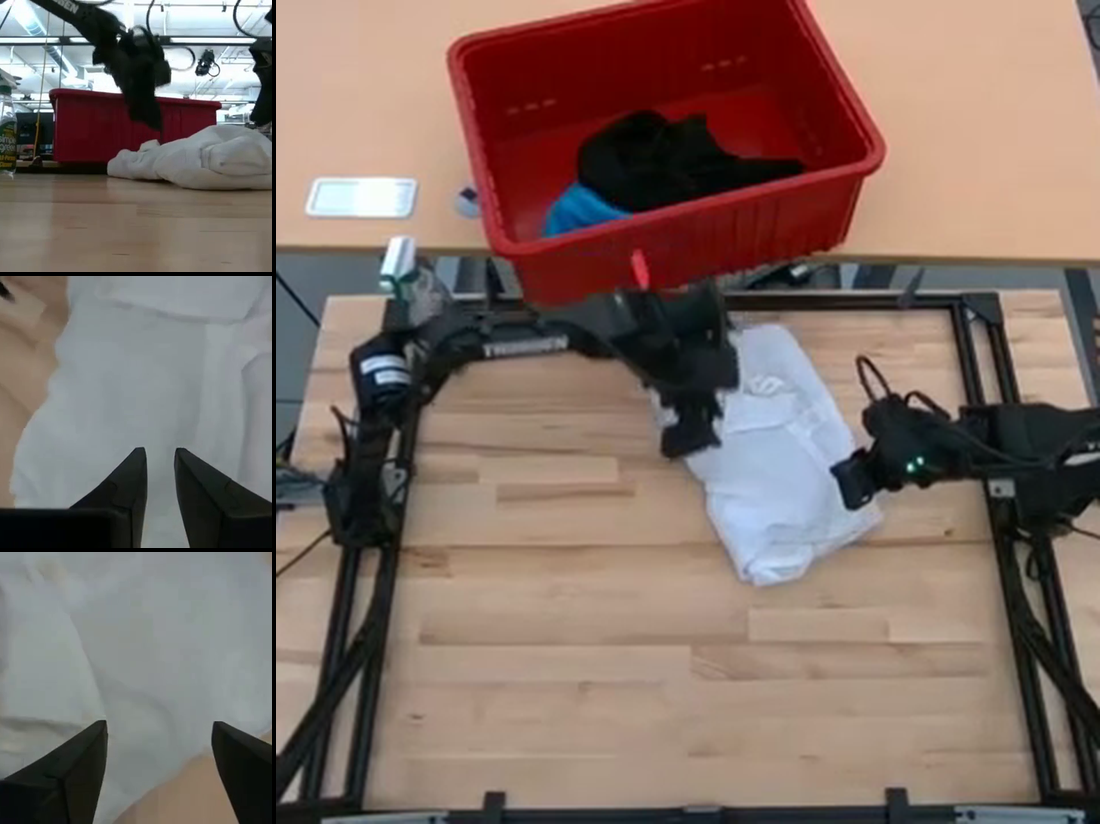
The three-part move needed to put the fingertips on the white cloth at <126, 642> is 0.027 m left, 0.019 m up and 0.138 m forward.
